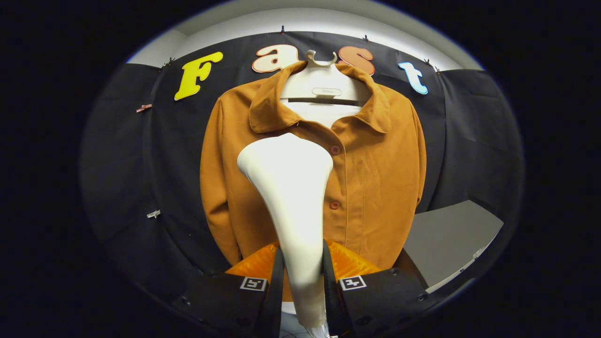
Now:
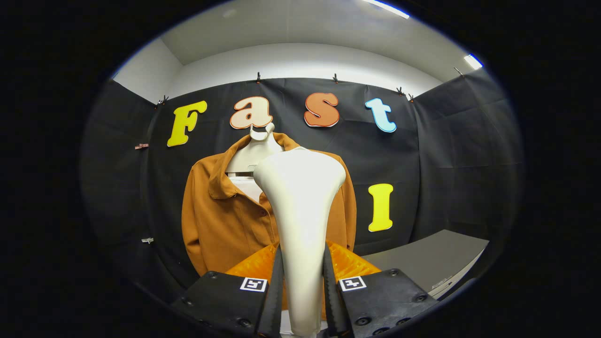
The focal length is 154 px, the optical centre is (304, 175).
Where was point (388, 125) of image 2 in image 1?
[421, 87]
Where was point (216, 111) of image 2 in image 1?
[234, 60]
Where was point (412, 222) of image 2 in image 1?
[434, 186]
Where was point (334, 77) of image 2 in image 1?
[365, 37]
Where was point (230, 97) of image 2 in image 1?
[251, 46]
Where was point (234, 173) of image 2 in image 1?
[287, 100]
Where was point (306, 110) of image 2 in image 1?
[339, 59]
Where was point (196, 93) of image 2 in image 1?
[209, 48]
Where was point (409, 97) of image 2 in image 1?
[436, 70]
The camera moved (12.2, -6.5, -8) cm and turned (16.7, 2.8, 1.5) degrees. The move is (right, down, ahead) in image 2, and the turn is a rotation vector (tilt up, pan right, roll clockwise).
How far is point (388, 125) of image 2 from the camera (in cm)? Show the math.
Match in image 1: (421, 87)
Lens distortion: too large to triangulate
Depth by eye: about 85.2 cm
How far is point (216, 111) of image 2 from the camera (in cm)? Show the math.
Match in image 1: (234, 60)
Lens distortion: too large to triangulate
Depth by eye: about 71.3 cm
